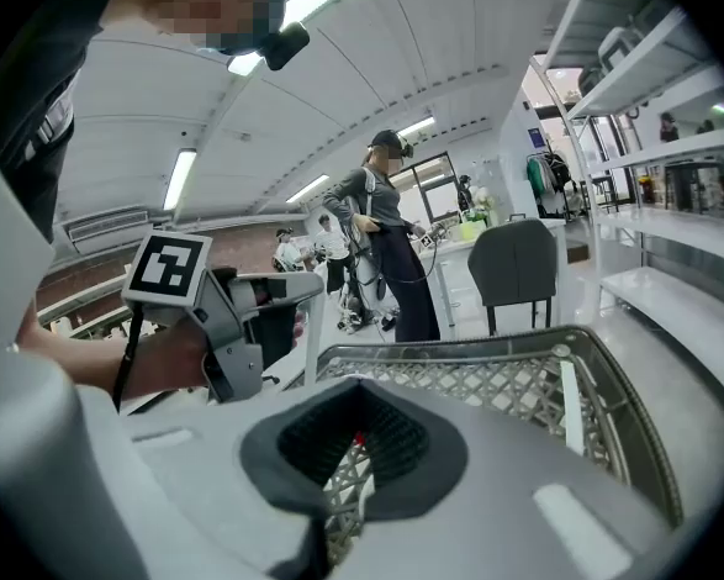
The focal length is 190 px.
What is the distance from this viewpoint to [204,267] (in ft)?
0.395

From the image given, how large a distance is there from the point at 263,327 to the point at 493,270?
37.31 inches

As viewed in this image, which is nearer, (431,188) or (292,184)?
(292,184)

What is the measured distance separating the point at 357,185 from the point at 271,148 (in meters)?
2.541

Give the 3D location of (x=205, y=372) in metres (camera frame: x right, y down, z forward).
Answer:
(-0.133, 0.070, 0.123)

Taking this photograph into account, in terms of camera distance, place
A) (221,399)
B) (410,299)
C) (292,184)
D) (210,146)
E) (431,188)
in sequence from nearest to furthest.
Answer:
(221,399) < (410,299) < (210,146) < (292,184) < (431,188)

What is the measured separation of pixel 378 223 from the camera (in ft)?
3.053

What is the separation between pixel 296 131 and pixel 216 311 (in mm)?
3196

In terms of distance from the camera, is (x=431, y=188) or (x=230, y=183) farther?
(x=431, y=188)

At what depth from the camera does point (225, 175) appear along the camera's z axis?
239.3 cm

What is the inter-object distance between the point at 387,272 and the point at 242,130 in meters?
2.627

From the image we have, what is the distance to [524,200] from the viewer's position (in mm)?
2808

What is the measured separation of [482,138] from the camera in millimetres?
2996

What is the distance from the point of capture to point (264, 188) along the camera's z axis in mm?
3425

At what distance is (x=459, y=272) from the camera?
299.8 cm

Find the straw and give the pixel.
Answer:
[571,402]

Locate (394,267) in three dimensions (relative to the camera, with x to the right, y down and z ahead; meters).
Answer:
(0.175, -0.125, 1.002)

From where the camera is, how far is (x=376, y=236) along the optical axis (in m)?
0.995
